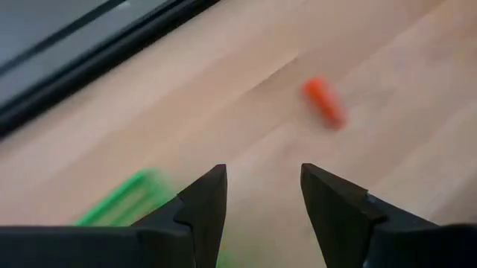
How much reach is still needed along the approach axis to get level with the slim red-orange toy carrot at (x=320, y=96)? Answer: 13.4 cm from the fingertips.
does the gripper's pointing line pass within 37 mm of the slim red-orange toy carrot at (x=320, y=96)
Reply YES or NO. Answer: NO
